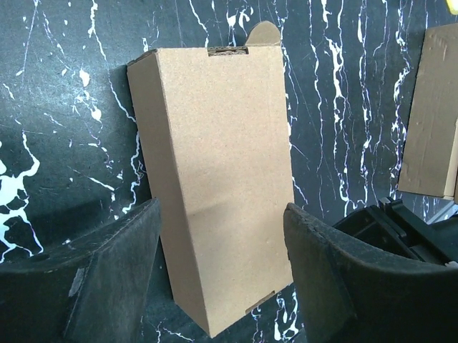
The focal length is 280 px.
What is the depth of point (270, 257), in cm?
20.8
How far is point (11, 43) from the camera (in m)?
0.145
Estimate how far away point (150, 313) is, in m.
0.214
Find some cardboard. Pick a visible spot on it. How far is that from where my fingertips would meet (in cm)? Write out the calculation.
Where the fingertips would meet: pixel (220, 209), depth ~ 14.9 cm
Cardboard: pixel (210, 105), depth ~ 16.1 cm
Ahead = object depth - fingertip depth = 16.1 - 14.9 = 1.2 cm
Right of the fingertips ~ -0.6 cm
Down from the fingertips ~ -5.8 cm
Total distance = sqrt(ahead**2 + right**2 + down**2) = sqrt(1.2**2 + (-0.6)**2 + (-5.8)**2) = 6.0 cm
